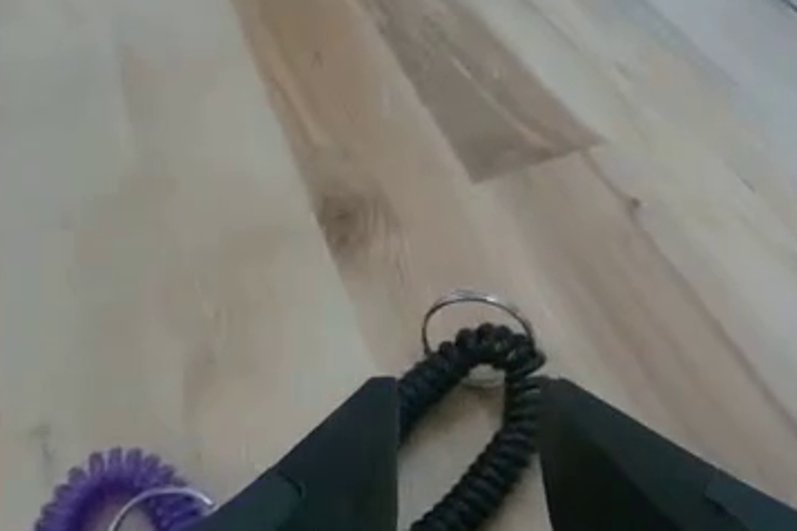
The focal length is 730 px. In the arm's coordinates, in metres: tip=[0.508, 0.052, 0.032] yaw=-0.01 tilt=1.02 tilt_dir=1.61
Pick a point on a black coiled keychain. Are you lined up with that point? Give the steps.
Black coiled keychain: pixel (485, 420)
Spot straight below the gripper: (471, 494)
Error right in the image ≈ 0.004 m
Error up in the image ≈ 0.019 m
Image right, in the arm's axes = (cos(yaw), sin(yaw)) = (cos(-0.01), sin(-0.01)) = (1.000, -0.010)
Image up, in the arm's axes = (-sin(yaw), cos(yaw)) = (0.010, 1.000)
Move = error right × image right + error up × image up = 0.004 × (1.000, -0.010) + 0.019 × (0.010, 1.000) = (0.004, 0.019) m
Target = tip + move = (0.508, 0.052) + (0.004, 0.019) = (0.512, 0.071) m
Length of the move = √(0.004² + 0.019²) = 0.019 m
Lined up (within 0.02 m)? 0.019 < 0.02, so yes
